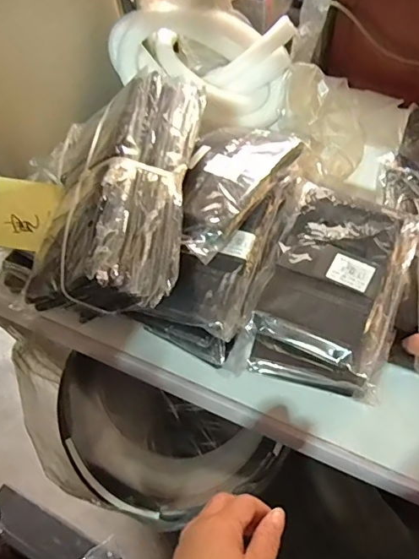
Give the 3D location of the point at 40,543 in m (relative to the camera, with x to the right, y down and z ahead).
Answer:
(-0.385, 0.602, 1.081)

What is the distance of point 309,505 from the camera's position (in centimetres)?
109.2

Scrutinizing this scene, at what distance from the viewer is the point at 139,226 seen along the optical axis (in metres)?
0.465

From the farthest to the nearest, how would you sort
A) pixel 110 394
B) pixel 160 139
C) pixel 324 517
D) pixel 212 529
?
1. pixel 324 517
2. pixel 110 394
3. pixel 160 139
4. pixel 212 529

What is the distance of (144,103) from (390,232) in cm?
29.3

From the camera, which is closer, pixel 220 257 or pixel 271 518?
pixel 271 518

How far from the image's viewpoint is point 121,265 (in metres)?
0.441

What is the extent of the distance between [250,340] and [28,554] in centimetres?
90.8

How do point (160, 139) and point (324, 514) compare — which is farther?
point (324, 514)

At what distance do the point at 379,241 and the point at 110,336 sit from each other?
1.099ft

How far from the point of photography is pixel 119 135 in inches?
19.73

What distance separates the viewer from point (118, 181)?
0.478 metres

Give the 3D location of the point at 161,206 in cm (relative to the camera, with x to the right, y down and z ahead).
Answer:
(-4.7, -7.3, 48.4)

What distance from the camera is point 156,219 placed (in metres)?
0.475

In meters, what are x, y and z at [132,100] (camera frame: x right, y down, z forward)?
(-0.082, -0.189, 0.521)

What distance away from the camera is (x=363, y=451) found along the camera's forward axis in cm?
50.5

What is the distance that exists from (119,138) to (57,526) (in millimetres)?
990

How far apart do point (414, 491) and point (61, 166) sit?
0.538 meters

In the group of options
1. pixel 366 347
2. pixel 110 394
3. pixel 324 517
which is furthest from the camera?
pixel 324 517

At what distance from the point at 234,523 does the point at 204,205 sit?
0.314 m

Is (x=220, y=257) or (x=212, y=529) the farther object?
(x=220, y=257)

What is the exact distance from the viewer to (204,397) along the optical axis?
555 mm

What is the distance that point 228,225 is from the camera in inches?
19.50
